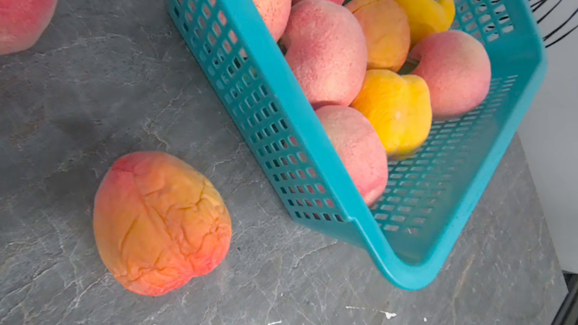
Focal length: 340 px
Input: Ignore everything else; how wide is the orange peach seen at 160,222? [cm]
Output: 6.3 cm
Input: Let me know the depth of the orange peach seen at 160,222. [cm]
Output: 15.9 cm
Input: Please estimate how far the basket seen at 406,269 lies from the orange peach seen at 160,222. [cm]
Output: 13.1 cm
